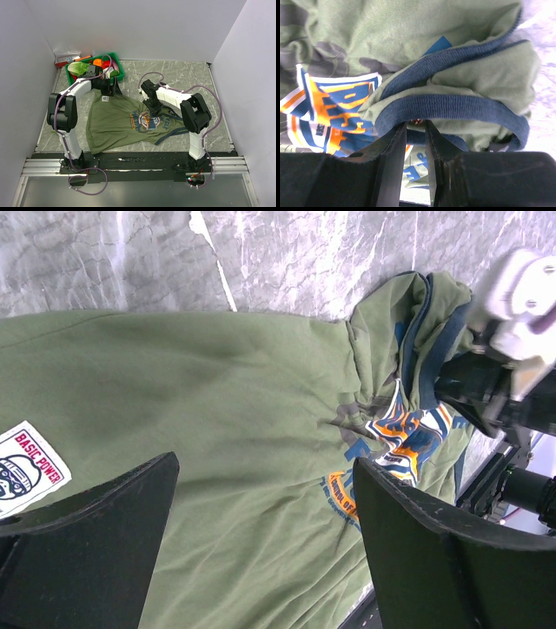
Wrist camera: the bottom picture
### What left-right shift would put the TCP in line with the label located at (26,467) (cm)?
left 11.4 centimeters

